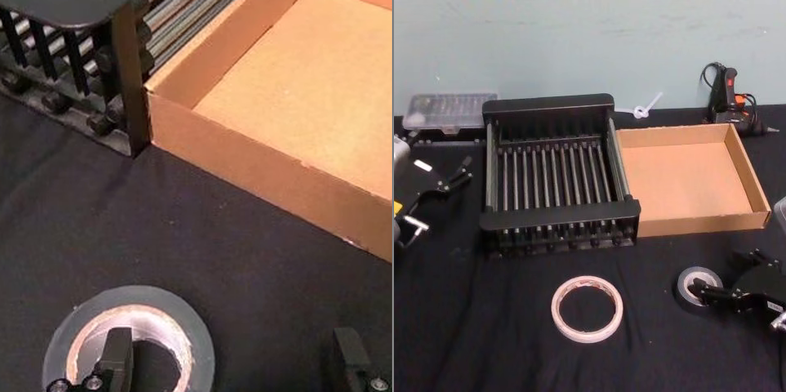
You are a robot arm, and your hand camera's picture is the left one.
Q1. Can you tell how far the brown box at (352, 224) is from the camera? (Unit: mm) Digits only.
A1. 217

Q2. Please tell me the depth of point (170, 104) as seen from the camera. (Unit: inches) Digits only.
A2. 9.2

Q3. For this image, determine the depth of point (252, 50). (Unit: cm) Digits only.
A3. 31.7

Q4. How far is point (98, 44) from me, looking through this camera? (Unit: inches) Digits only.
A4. 8.4

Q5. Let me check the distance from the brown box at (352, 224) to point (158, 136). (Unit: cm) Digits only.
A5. 10.7

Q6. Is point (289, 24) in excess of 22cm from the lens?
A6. Yes

